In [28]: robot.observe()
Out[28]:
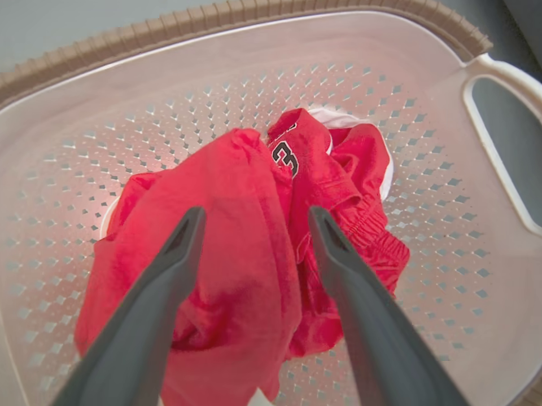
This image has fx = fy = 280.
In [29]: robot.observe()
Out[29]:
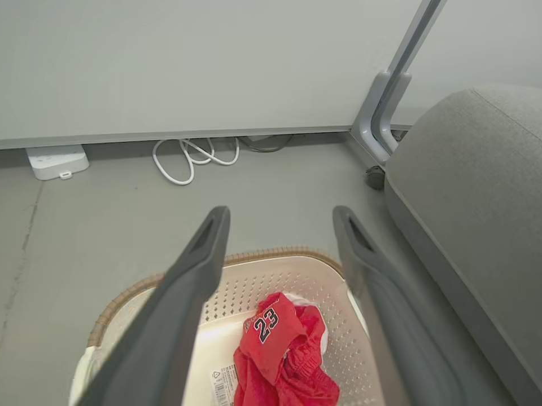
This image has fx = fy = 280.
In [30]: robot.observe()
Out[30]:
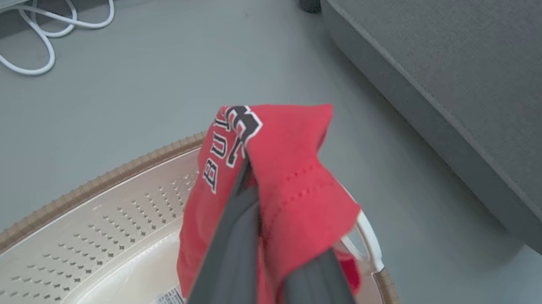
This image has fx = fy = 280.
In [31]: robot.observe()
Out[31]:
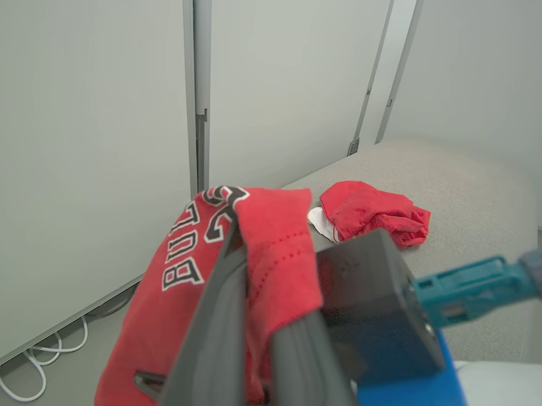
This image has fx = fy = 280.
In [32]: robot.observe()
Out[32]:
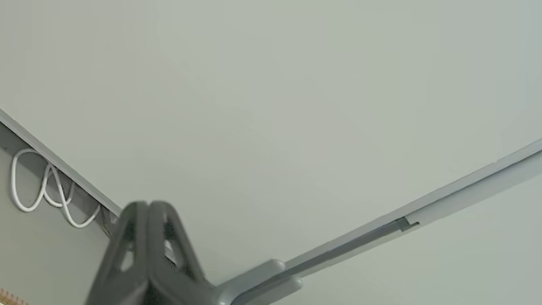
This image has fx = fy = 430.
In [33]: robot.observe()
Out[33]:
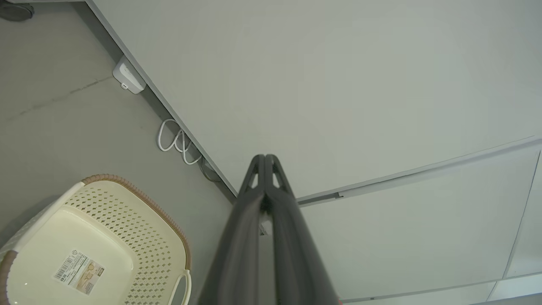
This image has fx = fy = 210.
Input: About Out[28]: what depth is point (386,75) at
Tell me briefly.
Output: It's 17.7 centimeters away.
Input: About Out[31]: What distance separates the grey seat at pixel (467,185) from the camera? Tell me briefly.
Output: It's roughly 78.9 centimeters from the lens.
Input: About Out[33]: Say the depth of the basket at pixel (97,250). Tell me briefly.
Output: 42.3 centimeters, roughly.
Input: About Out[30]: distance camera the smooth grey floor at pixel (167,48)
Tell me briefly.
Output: I'd say 46.4 centimeters.
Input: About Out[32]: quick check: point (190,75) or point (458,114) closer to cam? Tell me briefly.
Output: The closer one is point (190,75).
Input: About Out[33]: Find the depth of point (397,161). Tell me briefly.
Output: About 77.3 centimeters from the camera.
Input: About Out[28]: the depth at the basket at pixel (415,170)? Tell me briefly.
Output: Looks like 20.5 centimeters.
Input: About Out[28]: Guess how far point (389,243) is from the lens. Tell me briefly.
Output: The camera is 19.5 centimeters from point (389,243).
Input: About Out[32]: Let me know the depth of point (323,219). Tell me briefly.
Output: 87.5 centimeters.
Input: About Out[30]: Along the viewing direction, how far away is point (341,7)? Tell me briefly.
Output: I'd say 39.0 centimeters.
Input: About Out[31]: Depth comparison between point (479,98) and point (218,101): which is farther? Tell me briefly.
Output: Point (479,98), I'd say.
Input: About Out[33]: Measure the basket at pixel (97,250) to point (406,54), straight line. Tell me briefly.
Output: Close to 89.4 centimeters.
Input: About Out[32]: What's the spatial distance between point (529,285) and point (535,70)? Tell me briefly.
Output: It's about 53.2 centimeters.
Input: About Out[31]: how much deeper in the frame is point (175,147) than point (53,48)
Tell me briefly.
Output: About 26.9 centimeters.
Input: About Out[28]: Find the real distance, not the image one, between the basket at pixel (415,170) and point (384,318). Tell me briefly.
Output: It comes to 17.1 centimeters.
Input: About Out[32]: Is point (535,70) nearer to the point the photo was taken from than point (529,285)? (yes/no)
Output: yes
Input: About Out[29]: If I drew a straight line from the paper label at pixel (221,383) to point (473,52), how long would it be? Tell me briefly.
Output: 94.8 centimeters or so.
